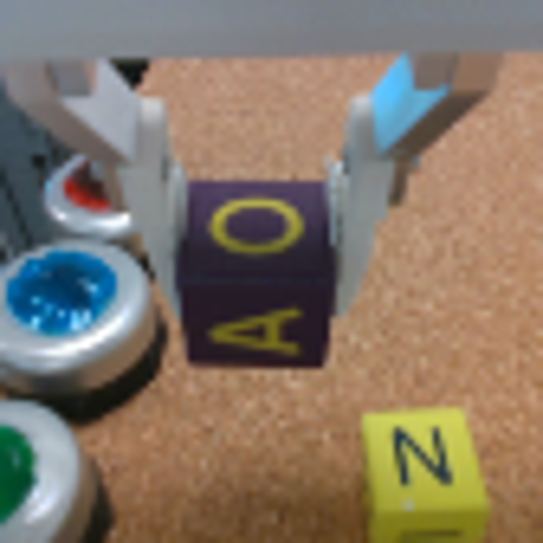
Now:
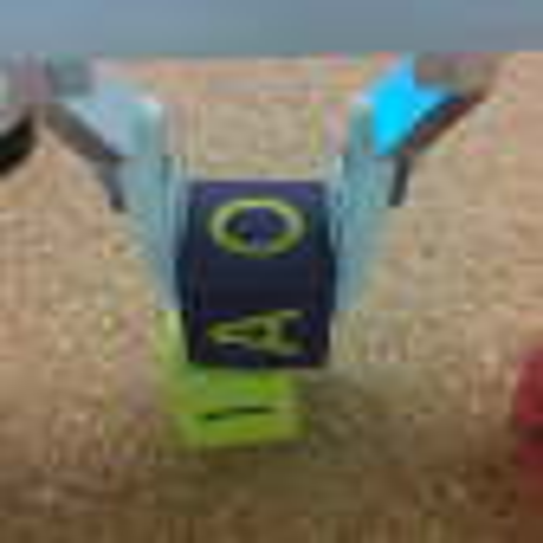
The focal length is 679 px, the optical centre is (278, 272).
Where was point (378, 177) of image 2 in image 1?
moved
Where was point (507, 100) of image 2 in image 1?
out of view
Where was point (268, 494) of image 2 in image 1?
out of view
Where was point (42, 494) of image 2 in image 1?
out of view
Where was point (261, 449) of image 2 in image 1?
out of view
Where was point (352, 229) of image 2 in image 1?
moved
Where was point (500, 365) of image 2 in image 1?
out of view
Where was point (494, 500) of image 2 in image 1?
out of view
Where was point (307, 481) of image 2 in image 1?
out of view
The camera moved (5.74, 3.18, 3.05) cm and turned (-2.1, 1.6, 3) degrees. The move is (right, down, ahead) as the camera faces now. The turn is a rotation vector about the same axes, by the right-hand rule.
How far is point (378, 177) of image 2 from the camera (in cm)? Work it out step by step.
Same point in image 1: it moved, so can't triangulate
Depth ≈ 15.7 cm
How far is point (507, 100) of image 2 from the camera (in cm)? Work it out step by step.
Same point in image 1: out of view, so can't triangulate
Depth ≈ 31.4 cm
